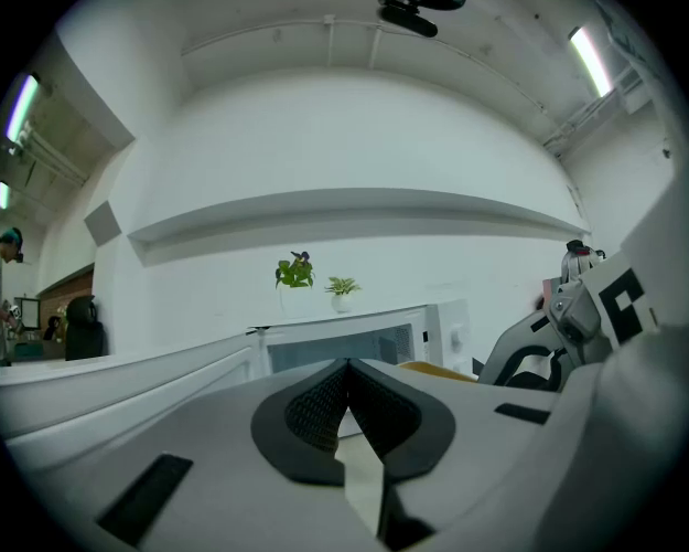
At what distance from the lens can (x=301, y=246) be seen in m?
0.72

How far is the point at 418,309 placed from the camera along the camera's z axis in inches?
12.82

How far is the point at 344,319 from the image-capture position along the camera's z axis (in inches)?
11.22

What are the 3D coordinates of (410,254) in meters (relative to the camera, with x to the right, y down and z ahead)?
(0.320, -0.104, 0.768)

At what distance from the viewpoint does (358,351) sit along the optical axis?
0.52 m

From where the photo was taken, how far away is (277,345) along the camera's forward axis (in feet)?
0.86

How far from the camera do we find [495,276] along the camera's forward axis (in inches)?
32.01

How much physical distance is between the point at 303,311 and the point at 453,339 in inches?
12.80

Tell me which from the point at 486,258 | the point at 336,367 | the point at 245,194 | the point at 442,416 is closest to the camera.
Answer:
the point at 442,416

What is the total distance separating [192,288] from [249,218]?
44.2 centimetres

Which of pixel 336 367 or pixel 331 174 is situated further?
pixel 331 174

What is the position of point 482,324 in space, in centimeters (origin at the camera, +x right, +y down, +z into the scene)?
(76.6, 26.9, 75.1)

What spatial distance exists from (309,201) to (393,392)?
73.2 cm

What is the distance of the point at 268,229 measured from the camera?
2.364 feet

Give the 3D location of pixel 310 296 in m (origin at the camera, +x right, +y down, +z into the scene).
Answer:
(-0.075, 0.045, 0.360)

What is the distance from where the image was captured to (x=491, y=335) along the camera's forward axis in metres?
0.75

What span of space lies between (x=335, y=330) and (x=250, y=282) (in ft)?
1.84

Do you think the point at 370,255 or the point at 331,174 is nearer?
the point at 331,174

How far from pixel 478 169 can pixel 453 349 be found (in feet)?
3.58

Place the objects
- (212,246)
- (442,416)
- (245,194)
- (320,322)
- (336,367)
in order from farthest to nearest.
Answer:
(212,246), (245,194), (320,322), (336,367), (442,416)

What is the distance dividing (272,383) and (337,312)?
1.167 feet

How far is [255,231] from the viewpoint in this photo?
71.3cm

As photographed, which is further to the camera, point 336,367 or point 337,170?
point 337,170
